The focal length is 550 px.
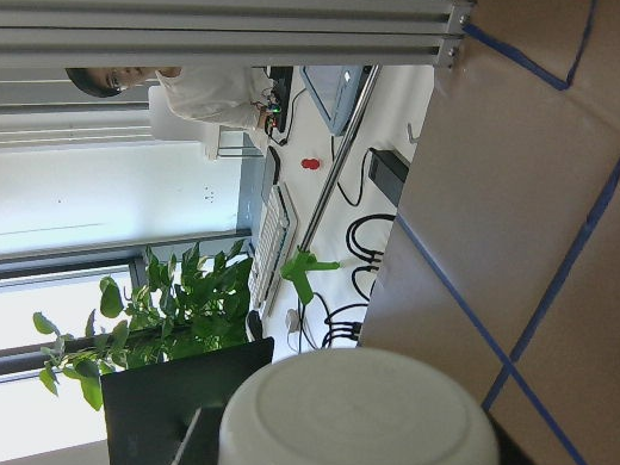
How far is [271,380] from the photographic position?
125 mm

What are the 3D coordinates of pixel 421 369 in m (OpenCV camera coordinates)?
(0.026, 0.032, 0.129)

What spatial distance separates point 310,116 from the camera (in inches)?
43.28

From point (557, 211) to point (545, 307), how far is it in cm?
8.7

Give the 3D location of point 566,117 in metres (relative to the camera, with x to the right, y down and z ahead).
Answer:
(0.205, -0.092, 0.440)

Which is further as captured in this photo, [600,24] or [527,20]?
[527,20]

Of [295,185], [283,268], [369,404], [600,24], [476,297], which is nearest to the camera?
[369,404]

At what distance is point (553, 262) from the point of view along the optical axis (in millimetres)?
472

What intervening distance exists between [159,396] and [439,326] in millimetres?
606

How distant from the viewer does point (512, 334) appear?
531 mm

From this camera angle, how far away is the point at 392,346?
75.1 cm

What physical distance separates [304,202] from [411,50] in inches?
26.80

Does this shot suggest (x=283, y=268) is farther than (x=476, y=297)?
Yes

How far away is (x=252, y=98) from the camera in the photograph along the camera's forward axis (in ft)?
5.227

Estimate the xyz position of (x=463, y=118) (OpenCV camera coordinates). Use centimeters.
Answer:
(15.5, -11.5, 55.8)

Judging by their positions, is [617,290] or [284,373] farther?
[617,290]

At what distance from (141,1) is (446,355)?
48.0cm

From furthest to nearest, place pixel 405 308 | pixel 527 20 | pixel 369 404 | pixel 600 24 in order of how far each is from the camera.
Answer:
1. pixel 405 308
2. pixel 527 20
3. pixel 600 24
4. pixel 369 404

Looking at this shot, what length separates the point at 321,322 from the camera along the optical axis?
45.65 inches

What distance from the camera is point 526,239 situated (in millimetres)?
499

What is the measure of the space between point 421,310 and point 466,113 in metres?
0.248

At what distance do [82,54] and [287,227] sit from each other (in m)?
0.862

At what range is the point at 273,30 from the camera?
1.528ft
